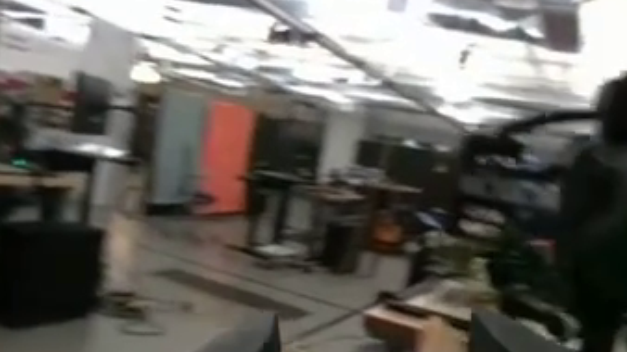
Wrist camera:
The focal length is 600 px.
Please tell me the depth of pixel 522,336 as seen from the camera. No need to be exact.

0.1 meters

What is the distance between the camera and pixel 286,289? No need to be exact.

4.9 meters

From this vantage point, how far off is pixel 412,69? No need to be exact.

5.2 meters

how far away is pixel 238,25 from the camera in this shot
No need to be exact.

5.3 meters

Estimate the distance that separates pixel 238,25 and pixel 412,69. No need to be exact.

1.5 meters

